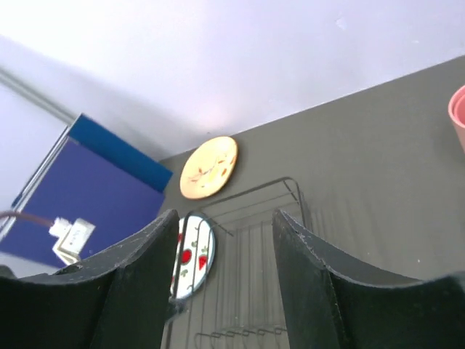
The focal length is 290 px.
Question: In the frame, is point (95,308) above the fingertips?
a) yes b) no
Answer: b

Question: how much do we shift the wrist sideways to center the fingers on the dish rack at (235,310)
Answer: Right 9 mm

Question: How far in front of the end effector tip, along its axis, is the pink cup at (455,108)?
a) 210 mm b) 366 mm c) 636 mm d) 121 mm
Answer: a

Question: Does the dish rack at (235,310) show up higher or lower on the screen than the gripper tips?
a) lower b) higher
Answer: a

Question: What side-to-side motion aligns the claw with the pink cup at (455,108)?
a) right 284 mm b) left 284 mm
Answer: a

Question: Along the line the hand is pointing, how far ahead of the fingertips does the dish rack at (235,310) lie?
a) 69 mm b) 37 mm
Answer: a

